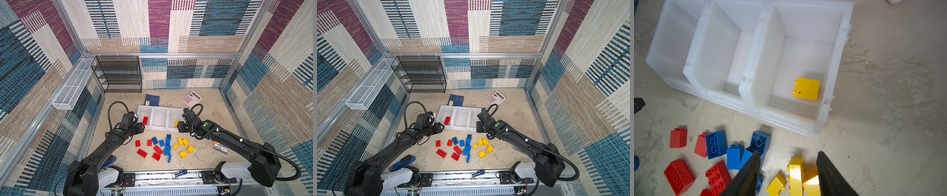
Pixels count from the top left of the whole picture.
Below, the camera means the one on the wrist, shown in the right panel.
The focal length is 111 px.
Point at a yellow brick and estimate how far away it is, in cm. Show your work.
Location: (806, 89)
Edge pixels: (795, 87), (818, 91)
Size in pixels = sqrt((818 - 795)**2 + (91 - 87)**2) = 23 px
Physical size ~ 3.8 cm
Distance = focal length * physical size / size in pixels = 111 * 3.8 / 23 = 18.3 cm
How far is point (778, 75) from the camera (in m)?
0.23
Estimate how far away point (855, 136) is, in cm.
19.3
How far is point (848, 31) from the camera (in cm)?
14.0
